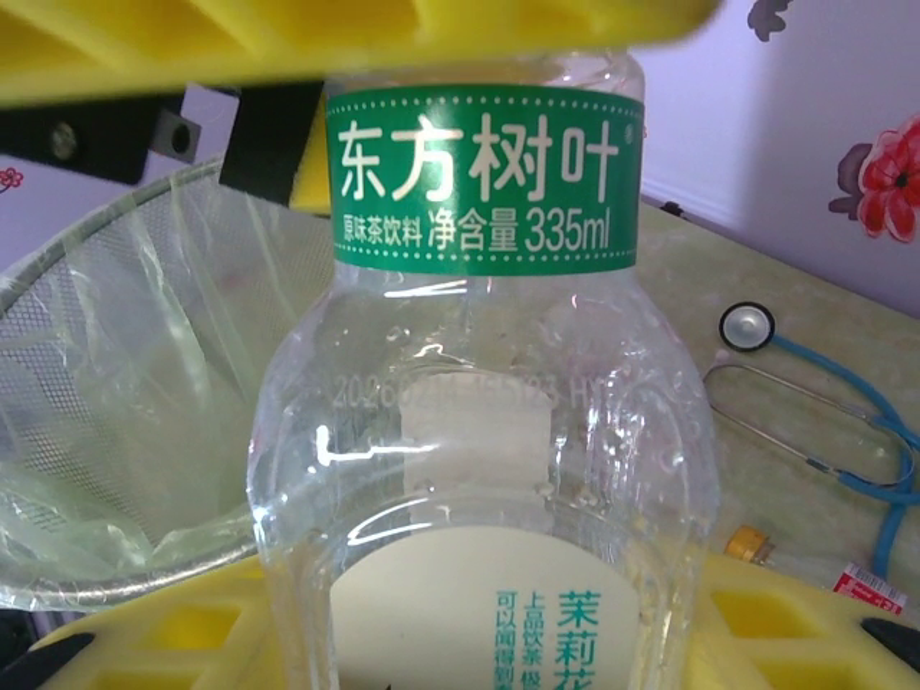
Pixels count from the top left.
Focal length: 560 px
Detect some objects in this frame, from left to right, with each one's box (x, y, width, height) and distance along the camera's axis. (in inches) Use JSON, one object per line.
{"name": "metal mesh trash bin", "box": [0, 164, 332, 447], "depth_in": 13.7}
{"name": "blue stethoscope", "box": [704, 302, 216, 276], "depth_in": 20.0}

